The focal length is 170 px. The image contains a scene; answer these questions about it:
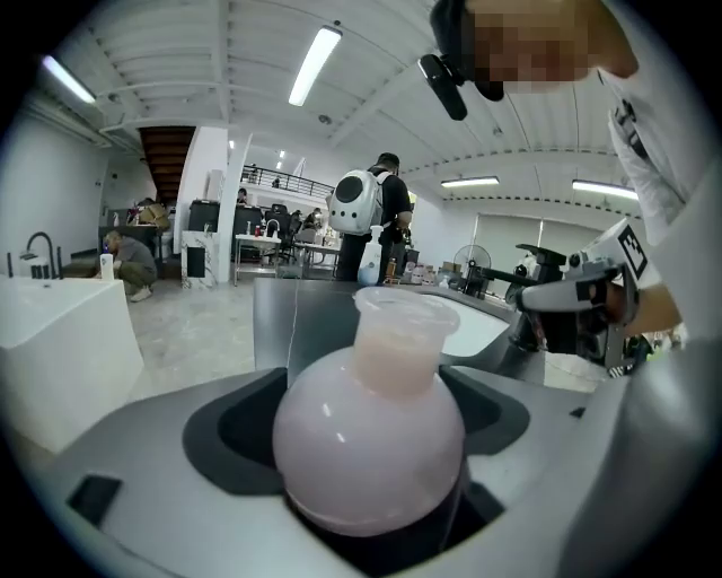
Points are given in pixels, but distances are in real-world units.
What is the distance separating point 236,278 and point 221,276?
0.35 m

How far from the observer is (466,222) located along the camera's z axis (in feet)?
13.86

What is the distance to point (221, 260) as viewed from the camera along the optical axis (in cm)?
223.1

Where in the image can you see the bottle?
(373, 436)

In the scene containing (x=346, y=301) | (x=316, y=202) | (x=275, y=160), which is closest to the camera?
(x=346, y=301)

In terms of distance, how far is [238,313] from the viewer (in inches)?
61.42

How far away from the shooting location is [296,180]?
22.608 feet

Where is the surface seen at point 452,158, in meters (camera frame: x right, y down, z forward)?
(1.653, -2.386, 2.495)

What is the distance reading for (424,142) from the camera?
7.437 ft

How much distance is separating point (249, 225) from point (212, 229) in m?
0.68

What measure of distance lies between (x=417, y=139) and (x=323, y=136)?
1711 mm

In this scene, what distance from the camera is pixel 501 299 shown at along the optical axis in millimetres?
3748

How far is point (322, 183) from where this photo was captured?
732.1cm

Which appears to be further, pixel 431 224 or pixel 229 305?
pixel 431 224

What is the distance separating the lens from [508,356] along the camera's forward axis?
0.696 ft

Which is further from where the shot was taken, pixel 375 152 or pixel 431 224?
pixel 431 224

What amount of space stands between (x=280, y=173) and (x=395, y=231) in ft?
25.32

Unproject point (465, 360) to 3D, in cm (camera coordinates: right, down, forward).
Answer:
(13.0, 9.3, 18.9)
